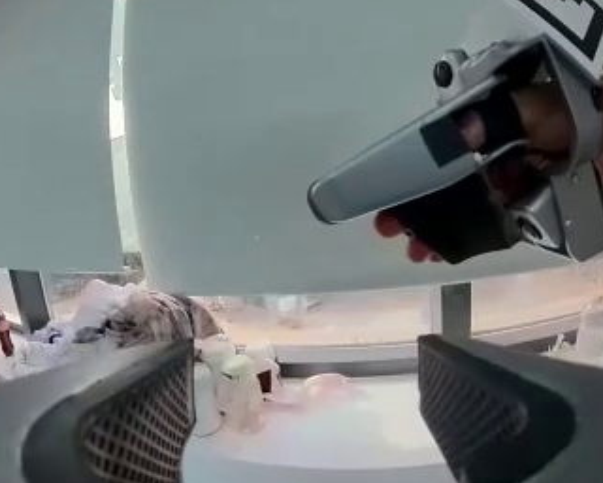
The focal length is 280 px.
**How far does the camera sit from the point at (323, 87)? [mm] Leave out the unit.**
575

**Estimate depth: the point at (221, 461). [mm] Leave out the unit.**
535

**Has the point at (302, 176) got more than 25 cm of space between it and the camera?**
yes

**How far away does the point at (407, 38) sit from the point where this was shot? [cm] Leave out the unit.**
52.0

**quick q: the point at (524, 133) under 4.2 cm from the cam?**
no

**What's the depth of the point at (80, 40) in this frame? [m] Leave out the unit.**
0.666

